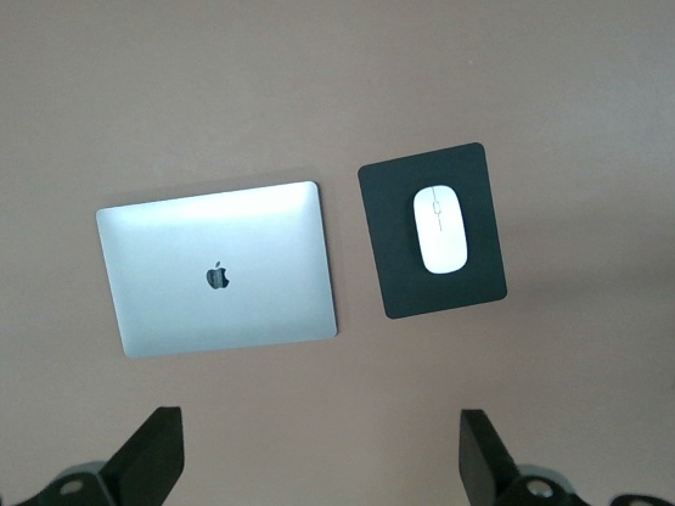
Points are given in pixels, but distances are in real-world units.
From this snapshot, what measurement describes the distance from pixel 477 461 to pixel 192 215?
0.567 meters

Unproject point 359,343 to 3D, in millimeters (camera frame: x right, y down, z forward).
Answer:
(30, 125, 649)

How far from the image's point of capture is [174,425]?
145 millimetres

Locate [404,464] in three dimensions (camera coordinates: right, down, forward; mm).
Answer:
(96, 303, 669)

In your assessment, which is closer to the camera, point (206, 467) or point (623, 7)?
point (623, 7)

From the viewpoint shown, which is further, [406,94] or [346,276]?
[346,276]

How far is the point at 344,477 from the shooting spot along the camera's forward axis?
68.0 centimetres

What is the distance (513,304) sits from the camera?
0.624m

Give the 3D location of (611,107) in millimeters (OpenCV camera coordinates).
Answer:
(343, -182, 578)

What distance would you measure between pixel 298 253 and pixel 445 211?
0.652ft

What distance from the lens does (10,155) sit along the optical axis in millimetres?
653

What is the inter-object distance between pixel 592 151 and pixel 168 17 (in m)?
0.569

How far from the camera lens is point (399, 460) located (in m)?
0.670

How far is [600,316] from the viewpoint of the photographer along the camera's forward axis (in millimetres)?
617

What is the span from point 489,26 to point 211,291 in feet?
1.628

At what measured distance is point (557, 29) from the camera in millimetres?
571

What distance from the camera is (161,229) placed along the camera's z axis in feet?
2.104

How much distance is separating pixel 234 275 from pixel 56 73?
1.166ft

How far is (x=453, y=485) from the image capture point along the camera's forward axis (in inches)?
26.31

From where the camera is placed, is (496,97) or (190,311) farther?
(190,311)

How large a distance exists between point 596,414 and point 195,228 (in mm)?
605
